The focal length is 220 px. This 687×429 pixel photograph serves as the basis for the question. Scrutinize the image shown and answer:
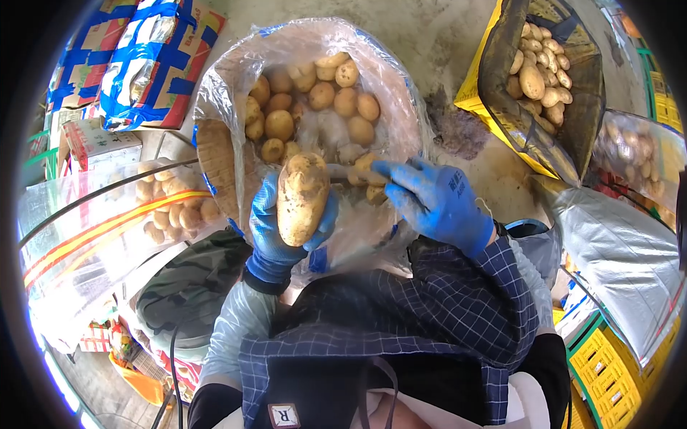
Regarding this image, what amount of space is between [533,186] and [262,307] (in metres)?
0.837

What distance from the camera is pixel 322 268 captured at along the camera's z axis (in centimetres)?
38.8

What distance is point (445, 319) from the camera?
0.193 meters

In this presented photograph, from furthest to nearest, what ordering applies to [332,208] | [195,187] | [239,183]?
[195,187] → [239,183] → [332,208]

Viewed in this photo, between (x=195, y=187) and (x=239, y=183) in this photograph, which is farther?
(x=195, y=187)

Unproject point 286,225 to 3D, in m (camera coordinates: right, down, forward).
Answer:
(-0.060, 0.011, 0.231)

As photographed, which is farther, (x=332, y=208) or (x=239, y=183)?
(x=239, y=183)

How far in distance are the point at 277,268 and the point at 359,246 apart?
0.504ft

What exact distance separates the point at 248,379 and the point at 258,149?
523mm

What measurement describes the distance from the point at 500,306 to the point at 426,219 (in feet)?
0.423

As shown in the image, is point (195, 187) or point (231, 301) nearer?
point (231, 301)

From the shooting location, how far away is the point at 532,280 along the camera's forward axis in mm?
231

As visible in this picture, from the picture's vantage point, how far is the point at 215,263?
0.378 meters

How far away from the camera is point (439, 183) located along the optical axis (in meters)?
0.215

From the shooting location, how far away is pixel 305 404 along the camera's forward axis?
14.6 centimetres

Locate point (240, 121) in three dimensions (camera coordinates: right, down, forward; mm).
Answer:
(-219, -195, 402)

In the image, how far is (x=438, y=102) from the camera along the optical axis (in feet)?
1.648

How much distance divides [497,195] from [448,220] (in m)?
0.530

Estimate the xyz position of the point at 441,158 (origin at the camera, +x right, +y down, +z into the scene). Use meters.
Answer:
(0.272, -0.158, 0.565)

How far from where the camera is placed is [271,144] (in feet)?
1.652

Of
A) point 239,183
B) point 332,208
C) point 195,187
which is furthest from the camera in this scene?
point 195,187

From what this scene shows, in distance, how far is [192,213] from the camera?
51.9cm

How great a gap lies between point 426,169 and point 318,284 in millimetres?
350
